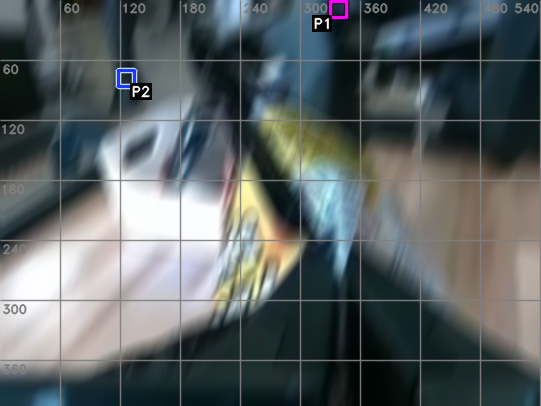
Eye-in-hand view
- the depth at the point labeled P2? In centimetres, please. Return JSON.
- {"answer_cm": 376.8}
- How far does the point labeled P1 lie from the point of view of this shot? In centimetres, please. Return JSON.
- {"answer_cm": 20.9}
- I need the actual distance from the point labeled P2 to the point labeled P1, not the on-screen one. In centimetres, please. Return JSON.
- {"answer_cm": 379.5}
